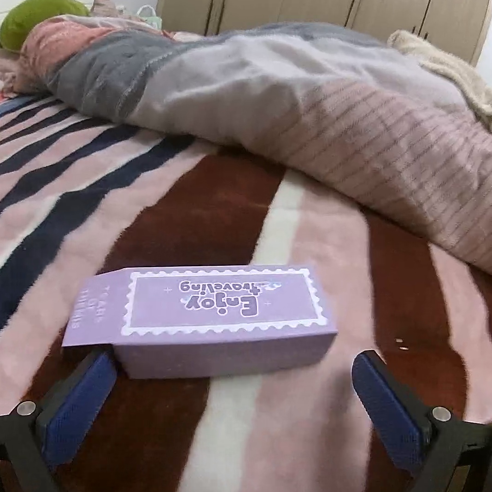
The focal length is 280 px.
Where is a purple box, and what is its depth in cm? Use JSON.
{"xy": [203, 311], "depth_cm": 10.5}
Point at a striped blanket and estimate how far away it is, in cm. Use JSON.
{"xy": [2, 232], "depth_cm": 14.7}
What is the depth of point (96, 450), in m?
0.086
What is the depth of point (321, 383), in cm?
11.4
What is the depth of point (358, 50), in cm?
28.1
